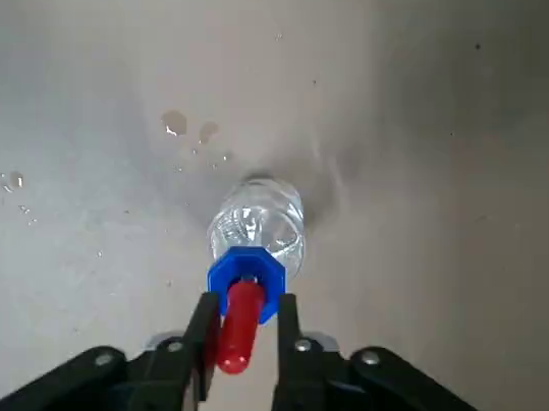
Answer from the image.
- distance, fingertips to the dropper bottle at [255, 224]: 5.7 cm
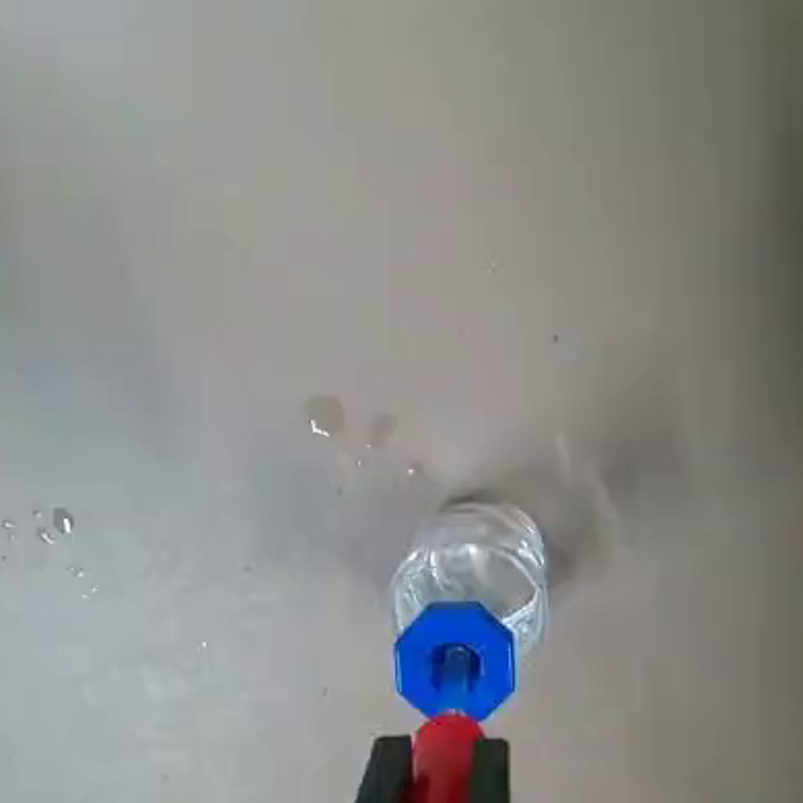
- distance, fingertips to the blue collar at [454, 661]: 7.4 cm
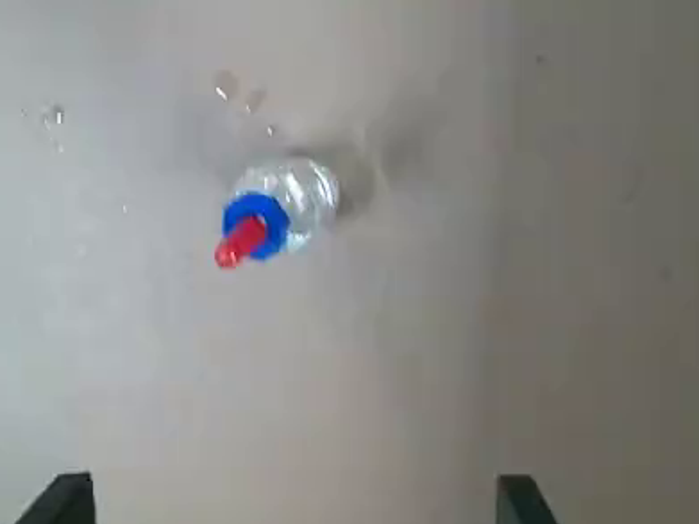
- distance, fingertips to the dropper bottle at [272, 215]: 21.8 cm
